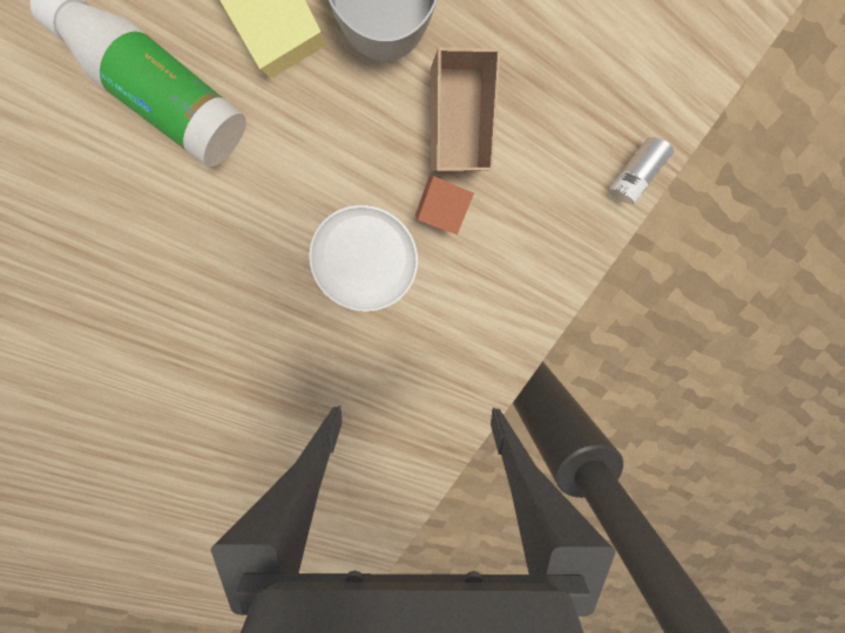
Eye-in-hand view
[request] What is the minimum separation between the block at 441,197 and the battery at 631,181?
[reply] About 5.2 inches.
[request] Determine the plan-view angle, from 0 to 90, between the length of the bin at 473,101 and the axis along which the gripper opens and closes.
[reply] About 89 deg.
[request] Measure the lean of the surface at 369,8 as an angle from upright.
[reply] About 90 deg.
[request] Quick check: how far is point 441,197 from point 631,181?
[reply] About 6.7 inches.
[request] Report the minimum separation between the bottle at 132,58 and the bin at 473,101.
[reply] About 5.7 inches.
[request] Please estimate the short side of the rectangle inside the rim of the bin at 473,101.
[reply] About 1.6 inches.
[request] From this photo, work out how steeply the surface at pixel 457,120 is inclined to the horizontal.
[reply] About 0 deg.
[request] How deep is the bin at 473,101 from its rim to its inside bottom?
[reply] About 1.7 inches.
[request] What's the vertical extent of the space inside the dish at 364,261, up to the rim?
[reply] About 0.6 inches.
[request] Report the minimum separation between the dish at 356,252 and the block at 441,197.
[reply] About 0.5 inches.
